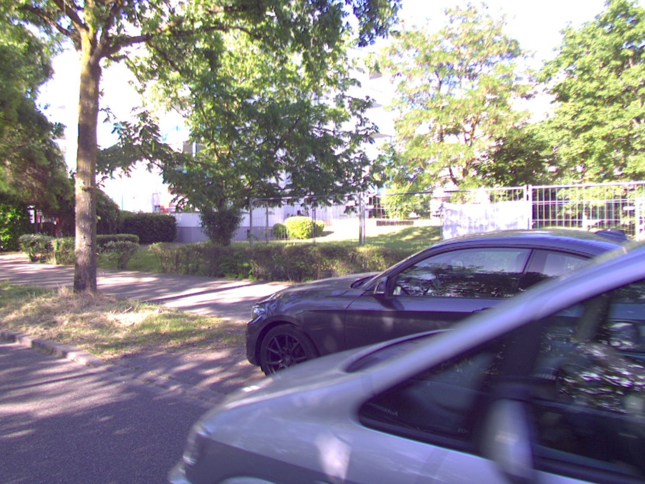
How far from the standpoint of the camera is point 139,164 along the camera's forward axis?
1715cm

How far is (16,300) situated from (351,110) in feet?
35.8

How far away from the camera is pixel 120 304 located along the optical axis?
8.56 metres

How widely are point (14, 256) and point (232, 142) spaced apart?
13.5 meters

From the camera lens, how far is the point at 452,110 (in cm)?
2662

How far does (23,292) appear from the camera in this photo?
1084 cm

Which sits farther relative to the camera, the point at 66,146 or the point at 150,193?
the point at 66,146

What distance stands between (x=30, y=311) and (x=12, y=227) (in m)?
17.9

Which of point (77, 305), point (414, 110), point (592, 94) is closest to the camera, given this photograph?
point (77, 305)

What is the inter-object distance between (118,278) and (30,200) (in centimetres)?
1485

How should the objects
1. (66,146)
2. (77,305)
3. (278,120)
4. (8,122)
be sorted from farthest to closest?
(66,146) > (8,122) > (278,120) > (77,305)

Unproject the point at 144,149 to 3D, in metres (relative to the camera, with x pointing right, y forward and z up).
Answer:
(-5.68, 15.98, 2.87)

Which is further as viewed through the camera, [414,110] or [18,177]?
[414,110]

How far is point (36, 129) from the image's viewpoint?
2288 cm

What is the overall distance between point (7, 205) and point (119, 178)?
7.95 meters

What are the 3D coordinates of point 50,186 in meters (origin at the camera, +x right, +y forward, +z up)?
(-12.53, 22.51, 2.48)

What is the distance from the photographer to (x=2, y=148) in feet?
70.0

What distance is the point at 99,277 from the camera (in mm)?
8660

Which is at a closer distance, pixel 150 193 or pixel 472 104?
pixel 472 104

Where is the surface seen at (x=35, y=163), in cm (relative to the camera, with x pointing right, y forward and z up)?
(-1263, 2136, 334)

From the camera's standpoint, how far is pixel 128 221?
2785 cm

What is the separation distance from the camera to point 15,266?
722 inches

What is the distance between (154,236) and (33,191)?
7438 millimetres
